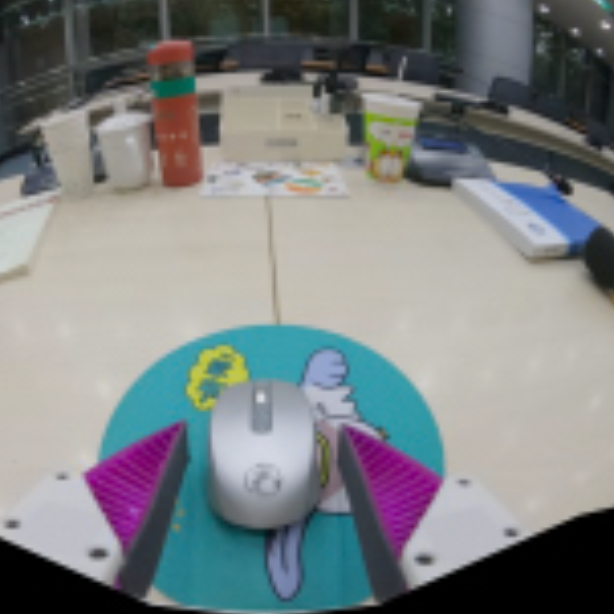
**Estimate the distance from the camera to point (83, 258). Measure in cm. Answer in JSON.**
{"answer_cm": 34.6}

**Estimate the distance from the camera to point (311, 485). Measure in cm. Answer in JSON.**
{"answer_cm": 16.9}

**Estimate the distance from the camera to point (388, 209). Measure in cm. Answer in JSON.**
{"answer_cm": 46.0}

**Estimate the distance from the camera to point (221, 311). Measure in cm. Answer in JSON.**
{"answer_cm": 29.6}

**Estimate the distance from the camera to point (50, 67). Measure in cm. Answer in JSON.**
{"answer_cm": 301.2}

**Estimate the distance from the camera to point (26, 148). Measure in cm. Answer in JSON.**
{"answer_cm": 344.0}

**What's the distance from my viewpoint to point (38, 384)? Measure in cm. Answer in JSON.**
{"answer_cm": 21.8}

